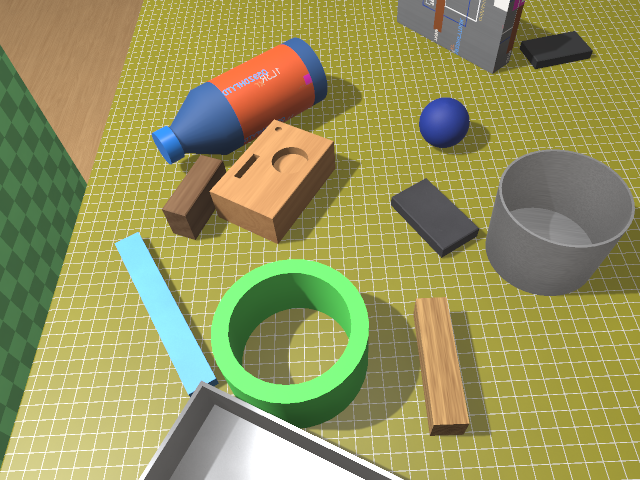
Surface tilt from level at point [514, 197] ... 87 deg
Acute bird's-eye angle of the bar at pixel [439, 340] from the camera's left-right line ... 89 deg
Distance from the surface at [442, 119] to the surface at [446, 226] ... 9.5 cm
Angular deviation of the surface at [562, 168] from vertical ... 2 deg
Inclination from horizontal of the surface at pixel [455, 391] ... 0 deg
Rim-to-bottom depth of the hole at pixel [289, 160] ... 0.8 cm
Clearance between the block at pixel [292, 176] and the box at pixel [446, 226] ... 6.1 cm
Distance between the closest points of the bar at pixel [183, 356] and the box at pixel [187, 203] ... 2.4 cm
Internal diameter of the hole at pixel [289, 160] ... 3.0 cm
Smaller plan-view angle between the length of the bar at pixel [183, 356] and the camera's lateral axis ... 58 deg
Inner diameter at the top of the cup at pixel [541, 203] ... 8.1 cm
